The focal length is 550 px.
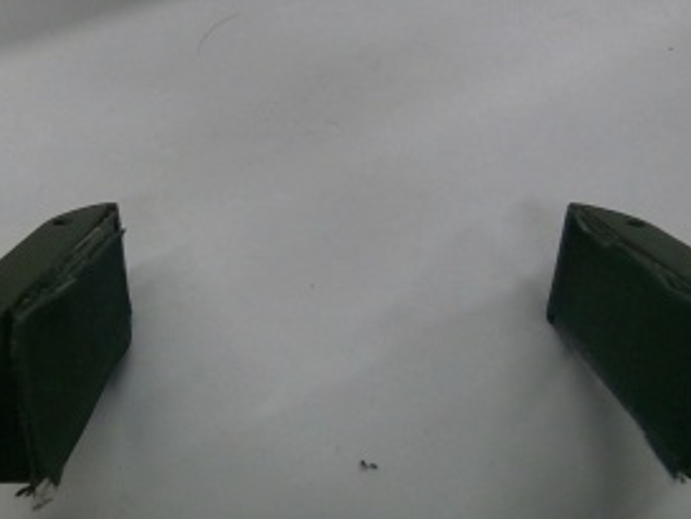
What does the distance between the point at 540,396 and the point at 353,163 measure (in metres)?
0.06

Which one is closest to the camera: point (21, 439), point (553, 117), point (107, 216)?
point (21, 439)

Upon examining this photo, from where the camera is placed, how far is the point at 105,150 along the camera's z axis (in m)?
0.12

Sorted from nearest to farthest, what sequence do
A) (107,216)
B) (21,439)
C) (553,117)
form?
(21,439) → (107,216) → (553,117)

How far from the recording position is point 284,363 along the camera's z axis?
10.2 cm

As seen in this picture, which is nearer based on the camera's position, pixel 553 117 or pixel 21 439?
pixel 21 439

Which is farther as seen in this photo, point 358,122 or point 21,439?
point 358,122

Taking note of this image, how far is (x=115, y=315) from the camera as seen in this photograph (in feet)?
0.29

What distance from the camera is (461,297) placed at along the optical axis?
110 millimetres

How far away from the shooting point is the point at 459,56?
0.14m

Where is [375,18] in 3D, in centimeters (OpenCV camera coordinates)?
(0.8, -6.1, 13.9)

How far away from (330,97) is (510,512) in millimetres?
92

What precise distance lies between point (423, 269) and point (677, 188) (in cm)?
6.0

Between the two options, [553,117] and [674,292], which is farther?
[553,117]

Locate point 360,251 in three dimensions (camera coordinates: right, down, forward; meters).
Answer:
(0.003, -0.002, 0.112)

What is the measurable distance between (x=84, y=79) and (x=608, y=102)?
0.408 feet

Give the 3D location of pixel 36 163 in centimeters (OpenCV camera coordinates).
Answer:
(-6.8, -2.1, 11.5)

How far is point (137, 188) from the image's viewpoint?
4.50 inches

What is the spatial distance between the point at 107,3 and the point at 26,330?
0.352ft

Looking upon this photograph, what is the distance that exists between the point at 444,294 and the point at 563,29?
0.08m

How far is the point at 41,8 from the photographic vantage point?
133 millimetres

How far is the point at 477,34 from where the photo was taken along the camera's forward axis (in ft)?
0.46

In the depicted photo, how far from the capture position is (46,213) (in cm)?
11.1
